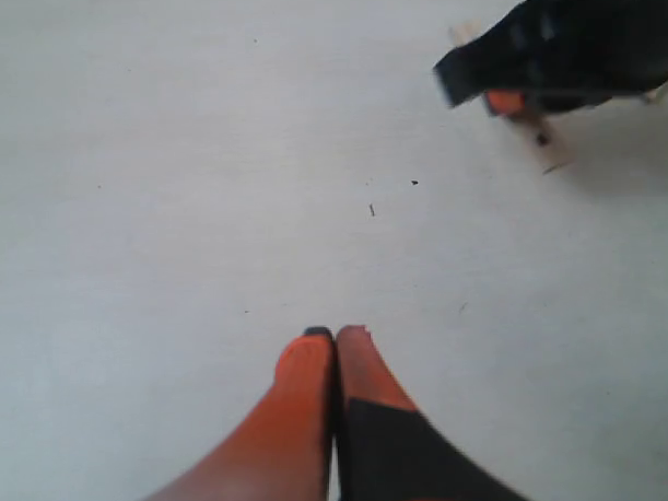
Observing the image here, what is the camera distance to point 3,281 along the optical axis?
1.047 feet

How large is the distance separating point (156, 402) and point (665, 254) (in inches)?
12.79

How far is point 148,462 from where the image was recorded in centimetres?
29.2

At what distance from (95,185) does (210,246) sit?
0.280ft

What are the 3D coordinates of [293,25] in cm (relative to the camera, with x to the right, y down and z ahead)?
(-3.0, -16.9, 39.7)

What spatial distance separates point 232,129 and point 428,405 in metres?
0.22

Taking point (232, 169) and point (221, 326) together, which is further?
point (232, 169)

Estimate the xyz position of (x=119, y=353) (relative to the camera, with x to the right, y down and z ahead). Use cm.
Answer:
(-12.1, 5.8, 31.0)

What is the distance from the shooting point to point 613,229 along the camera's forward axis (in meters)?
0.36

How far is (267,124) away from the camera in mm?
367

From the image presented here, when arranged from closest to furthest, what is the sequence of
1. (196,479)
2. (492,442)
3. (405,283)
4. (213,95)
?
(196,479), (492,442), (405,283), (213,95)

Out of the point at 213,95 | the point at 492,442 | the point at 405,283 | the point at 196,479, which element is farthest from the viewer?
the point at 213,95

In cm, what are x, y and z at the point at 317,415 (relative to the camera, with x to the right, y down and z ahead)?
(-0.2, 2.5, 8.3)

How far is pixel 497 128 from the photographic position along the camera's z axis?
377mm

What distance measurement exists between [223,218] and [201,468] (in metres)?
0.28

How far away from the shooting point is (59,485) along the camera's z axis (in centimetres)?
28.6

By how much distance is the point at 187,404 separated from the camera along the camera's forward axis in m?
0.30

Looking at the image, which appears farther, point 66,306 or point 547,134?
point 547,134

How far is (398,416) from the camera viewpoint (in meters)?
0.08

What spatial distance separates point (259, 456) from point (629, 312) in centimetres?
32.8

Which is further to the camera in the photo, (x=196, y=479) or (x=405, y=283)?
(x=405, y=283)

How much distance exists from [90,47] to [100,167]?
0.323ft

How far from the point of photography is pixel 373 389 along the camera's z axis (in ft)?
0.29
